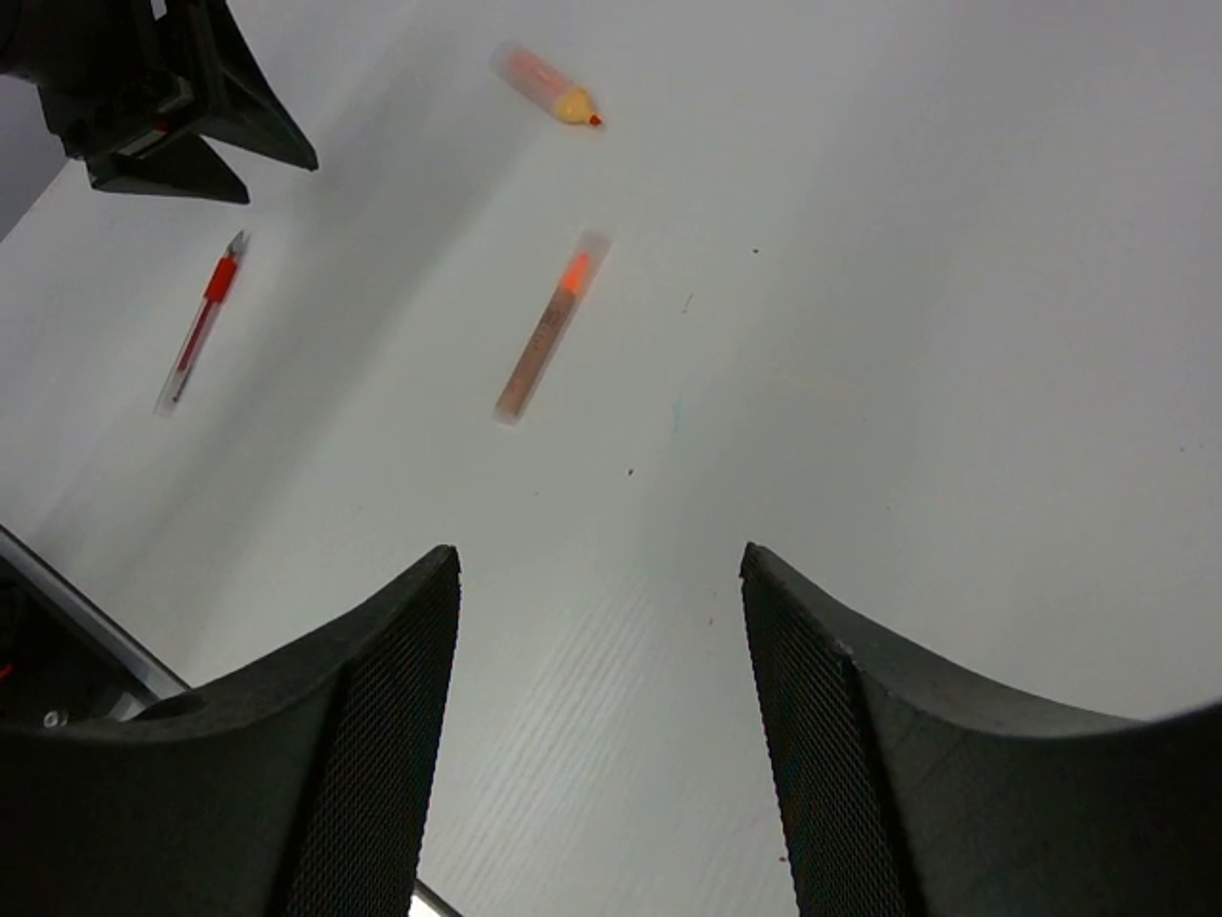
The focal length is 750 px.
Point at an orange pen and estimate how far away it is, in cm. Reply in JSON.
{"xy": [592, 249], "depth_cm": 42.0}
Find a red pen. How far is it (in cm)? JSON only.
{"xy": [226, 268], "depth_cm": 48.7}
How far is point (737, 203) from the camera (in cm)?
40.7
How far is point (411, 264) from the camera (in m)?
0.449
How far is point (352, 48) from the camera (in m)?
0.537
